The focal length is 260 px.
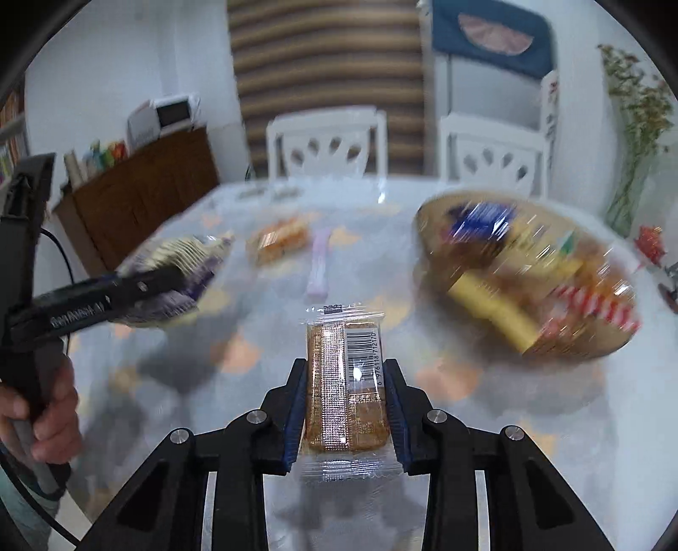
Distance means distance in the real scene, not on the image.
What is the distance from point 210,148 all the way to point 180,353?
181.2 centimetres

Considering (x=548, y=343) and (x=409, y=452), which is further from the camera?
(x=548, y=343)

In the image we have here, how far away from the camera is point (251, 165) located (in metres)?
1.71

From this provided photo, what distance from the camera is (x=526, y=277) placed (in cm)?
13.5

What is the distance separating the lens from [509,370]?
18.1 centimetres

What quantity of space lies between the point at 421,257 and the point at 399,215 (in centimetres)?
12.3

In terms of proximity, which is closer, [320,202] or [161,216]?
[320,202]

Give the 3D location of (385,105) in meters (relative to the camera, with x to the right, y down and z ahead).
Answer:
(0.280, -1.211, 1.280)

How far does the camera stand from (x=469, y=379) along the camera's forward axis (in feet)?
0.60

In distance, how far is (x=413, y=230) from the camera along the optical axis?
345 mm

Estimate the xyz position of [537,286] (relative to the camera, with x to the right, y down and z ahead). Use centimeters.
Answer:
(12.4, -0.9, 13.1)

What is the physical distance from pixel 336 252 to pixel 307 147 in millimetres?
542

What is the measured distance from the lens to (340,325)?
0.448 ft

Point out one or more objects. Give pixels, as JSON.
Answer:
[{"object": "clear-wrapped biscuit bar", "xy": [345, 381]}]

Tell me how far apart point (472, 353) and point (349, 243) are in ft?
0.67

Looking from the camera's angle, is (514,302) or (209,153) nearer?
(514,302)

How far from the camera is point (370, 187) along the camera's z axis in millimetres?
513

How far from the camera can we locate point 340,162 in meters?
0.69
